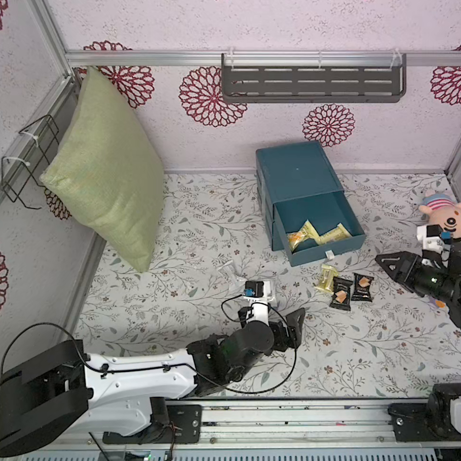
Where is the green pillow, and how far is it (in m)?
(119, 193), 0.865 m
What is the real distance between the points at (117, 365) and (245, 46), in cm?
80.1
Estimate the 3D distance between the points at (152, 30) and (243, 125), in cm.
37.5
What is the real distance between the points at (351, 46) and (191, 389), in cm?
89.0
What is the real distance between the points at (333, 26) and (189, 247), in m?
0.722
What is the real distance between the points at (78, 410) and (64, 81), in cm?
84.4
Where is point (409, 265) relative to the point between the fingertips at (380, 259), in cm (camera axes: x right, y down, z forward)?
2.4, -0.5, -10.6
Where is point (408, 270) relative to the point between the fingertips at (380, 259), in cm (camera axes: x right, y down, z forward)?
2.1, 0.4, -10.8
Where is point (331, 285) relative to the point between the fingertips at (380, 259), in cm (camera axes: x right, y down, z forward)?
-8.4, 9.0, 14.6
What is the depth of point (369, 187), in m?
1.209
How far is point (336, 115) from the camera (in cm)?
112.9
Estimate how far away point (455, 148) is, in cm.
121.3
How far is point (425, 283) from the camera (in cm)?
68.8
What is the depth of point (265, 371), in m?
0.828
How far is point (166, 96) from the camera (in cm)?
106.3
